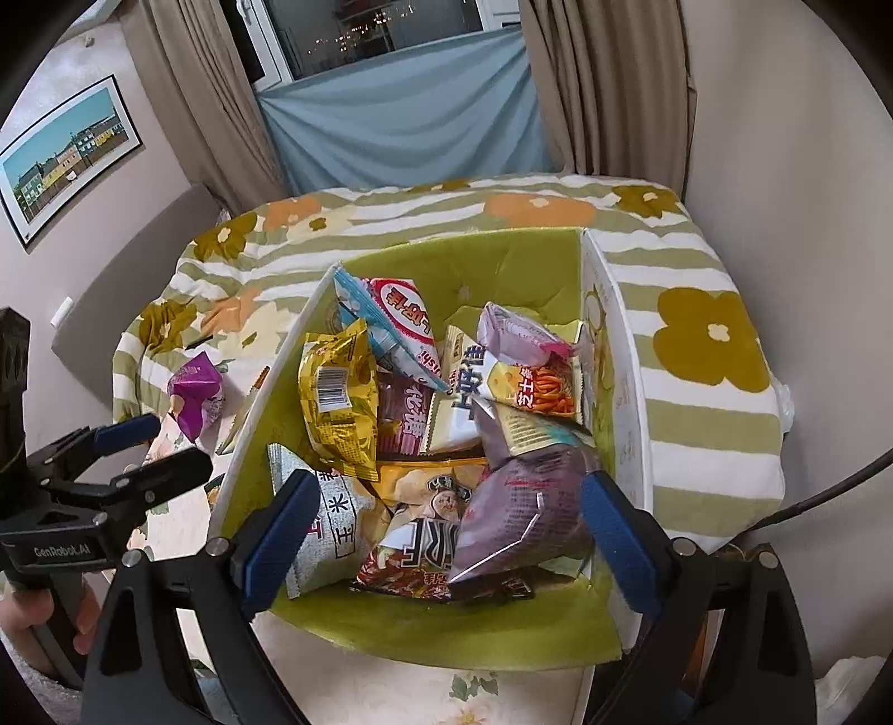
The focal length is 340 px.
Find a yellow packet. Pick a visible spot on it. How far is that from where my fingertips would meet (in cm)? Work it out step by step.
Where the fingertips would meet: at (451, 475), depth ≈ 12.9 cm
Yellow packet: at (340, 402), depth ≈ 23.6 cm
Ahead = object depth − fingertip depth = 23.6 − 12.9 = 10.7 cm
Right of the fingertips ≈ -7.8 cm
Down from the fingertips ≈ -2.2 cm
Distance = √(ahead² + right² + down²) = √(10.7² + (-7.8)² + (-2.2)²) = 13.4 cm
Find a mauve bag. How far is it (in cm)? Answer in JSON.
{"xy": [518, 512], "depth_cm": 16.2}
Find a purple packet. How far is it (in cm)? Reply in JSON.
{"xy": [195, 393], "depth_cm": 36.0}
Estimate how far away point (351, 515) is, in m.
0.20
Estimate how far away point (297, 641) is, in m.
0.22
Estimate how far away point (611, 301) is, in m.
0.21
